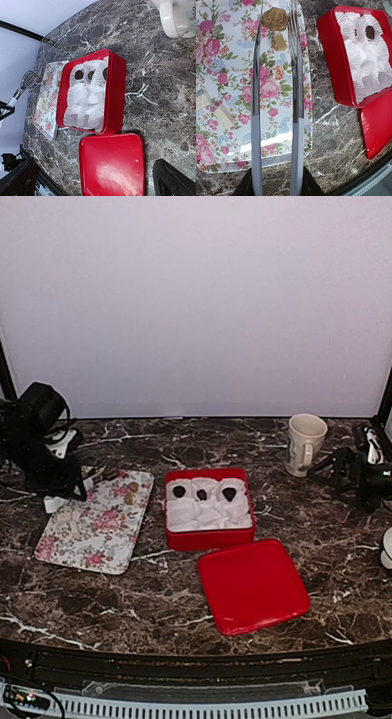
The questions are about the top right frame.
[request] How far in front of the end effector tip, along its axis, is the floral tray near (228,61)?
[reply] It's 15 centimetres.
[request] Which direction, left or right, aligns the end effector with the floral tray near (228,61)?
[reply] Should be left.
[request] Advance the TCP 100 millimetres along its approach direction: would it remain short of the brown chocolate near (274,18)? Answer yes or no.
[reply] No
